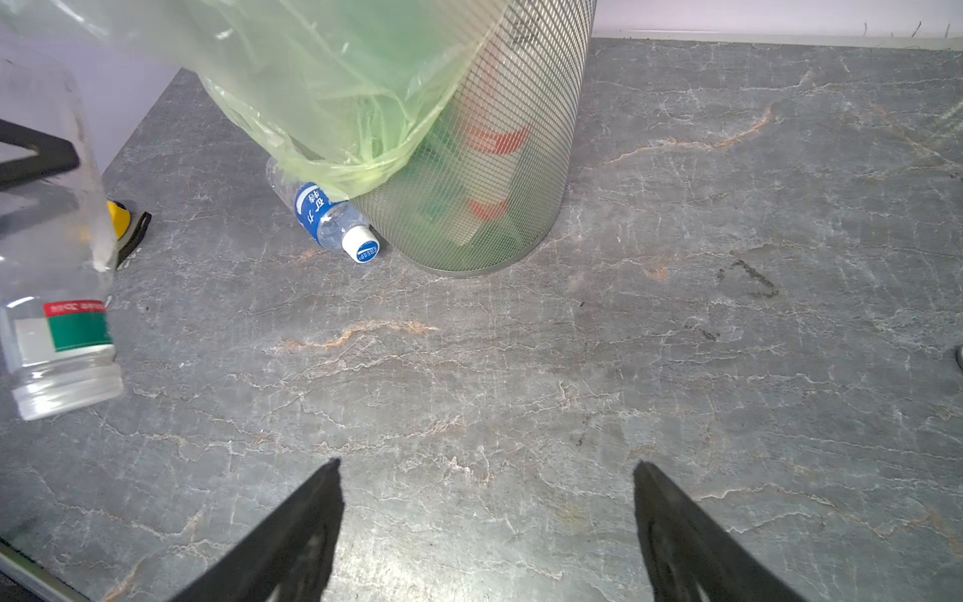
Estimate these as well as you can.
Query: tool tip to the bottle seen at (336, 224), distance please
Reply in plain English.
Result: The bottle seen at (336, 224) is located 12.4 inches from the end effector's fingertips.
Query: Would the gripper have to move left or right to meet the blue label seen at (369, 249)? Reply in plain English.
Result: To bring the tool in line with the blue label seen at (369, 249), nudge it left.
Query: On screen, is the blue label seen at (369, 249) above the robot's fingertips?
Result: Yes.
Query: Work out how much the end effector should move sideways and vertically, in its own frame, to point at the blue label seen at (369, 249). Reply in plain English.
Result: The alignment correction needed for the blue label seen at (369, 249) in the gripper's frame is 5.0 inches to the left and 1.2 inches down.
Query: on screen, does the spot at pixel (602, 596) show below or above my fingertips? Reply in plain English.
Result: The spot at pixel (602, 596) appears below the fingertips in the image.
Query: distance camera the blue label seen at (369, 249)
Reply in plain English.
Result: The distance from the camera to the blue label seen at (369, 249) is 13.8 inches.
